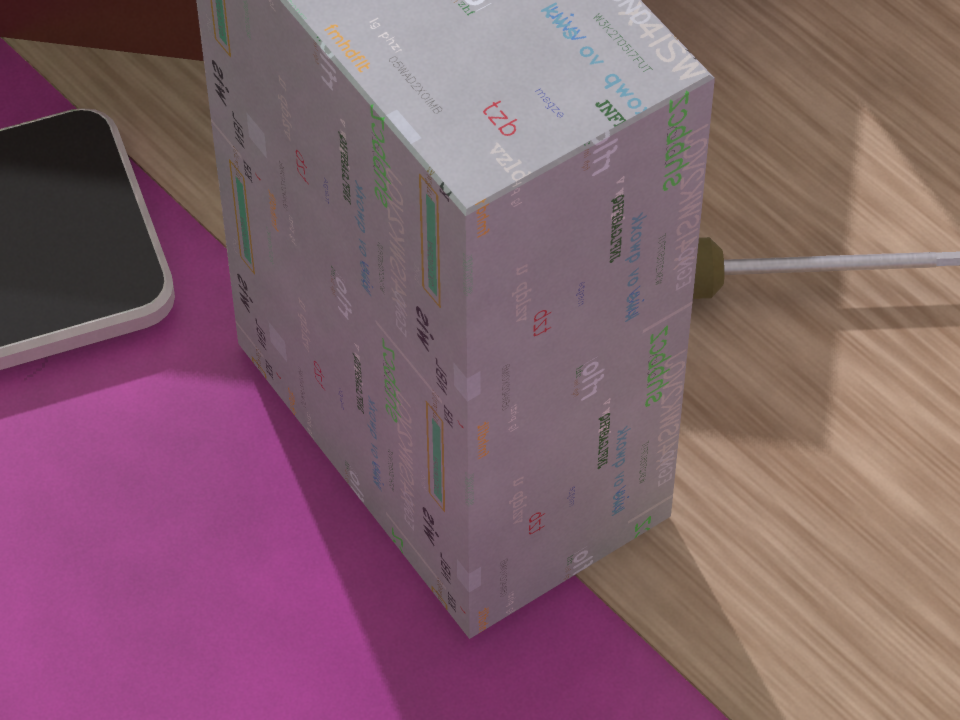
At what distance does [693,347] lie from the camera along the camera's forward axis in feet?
2.383

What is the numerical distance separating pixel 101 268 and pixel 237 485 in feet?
0.221

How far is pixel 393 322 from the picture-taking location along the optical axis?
2.014ft

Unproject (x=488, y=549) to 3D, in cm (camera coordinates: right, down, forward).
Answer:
(0.2, 4.2, 65.3)

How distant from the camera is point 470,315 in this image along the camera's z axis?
0.574 meters

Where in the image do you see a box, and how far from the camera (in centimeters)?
(469, 264), 56.0 centimeters

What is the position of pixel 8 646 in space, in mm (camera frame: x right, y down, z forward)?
(-108, 66, 682)

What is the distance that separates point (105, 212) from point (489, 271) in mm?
198

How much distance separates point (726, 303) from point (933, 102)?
85 mm

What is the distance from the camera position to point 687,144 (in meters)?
0.577

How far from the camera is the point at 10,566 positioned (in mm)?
693

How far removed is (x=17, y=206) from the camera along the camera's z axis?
740 mm

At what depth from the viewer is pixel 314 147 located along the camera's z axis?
0.602 meters

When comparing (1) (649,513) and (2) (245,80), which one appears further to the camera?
(1) (649,513)

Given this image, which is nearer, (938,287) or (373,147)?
(373,147)

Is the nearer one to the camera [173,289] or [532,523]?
[532,523]

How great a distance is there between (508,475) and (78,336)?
139 millimetres

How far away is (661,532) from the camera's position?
697mm
